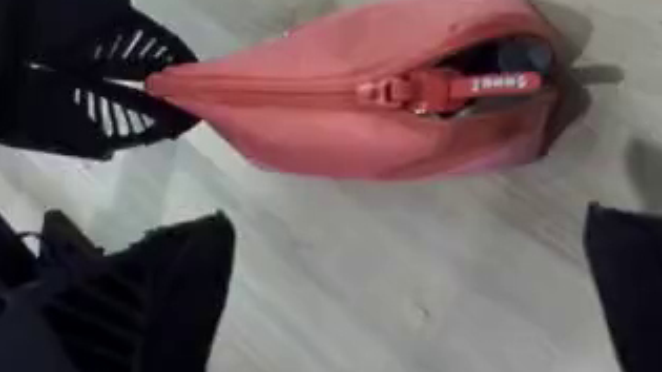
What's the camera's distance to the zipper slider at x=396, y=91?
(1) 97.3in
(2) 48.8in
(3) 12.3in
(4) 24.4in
(3)
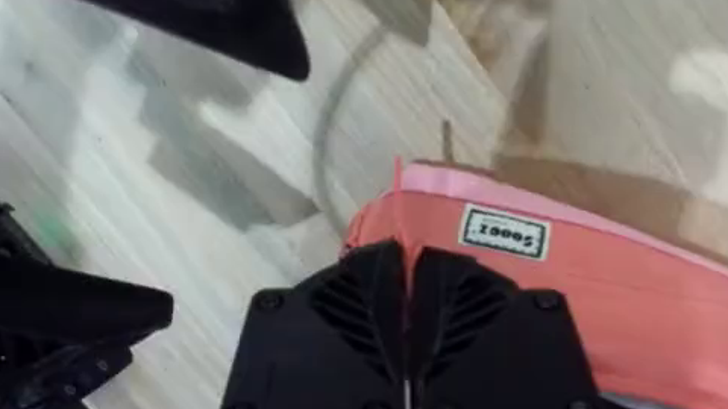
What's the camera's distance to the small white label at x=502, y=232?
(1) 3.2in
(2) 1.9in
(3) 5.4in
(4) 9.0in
(4)
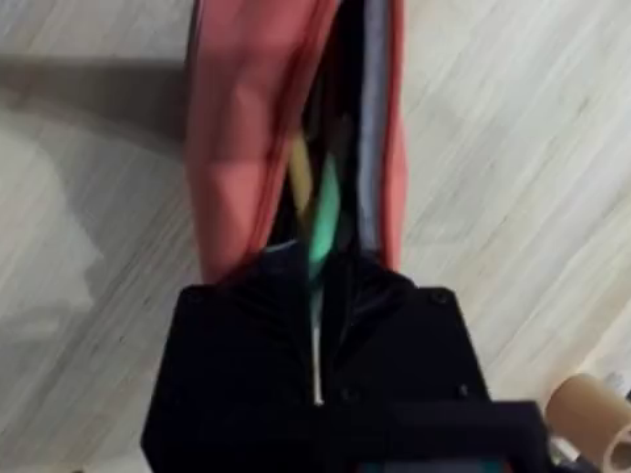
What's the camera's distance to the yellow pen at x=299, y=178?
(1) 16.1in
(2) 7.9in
(2)
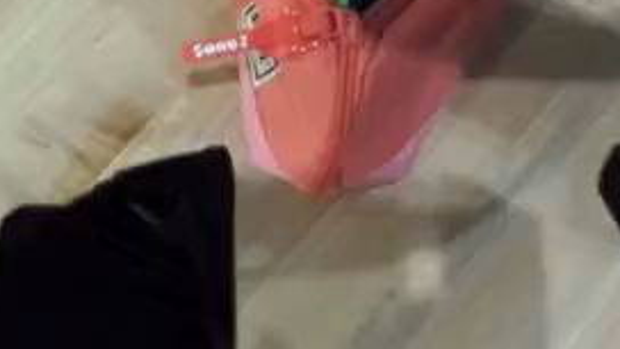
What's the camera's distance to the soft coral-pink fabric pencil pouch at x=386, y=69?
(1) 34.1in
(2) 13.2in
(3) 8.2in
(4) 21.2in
(2)
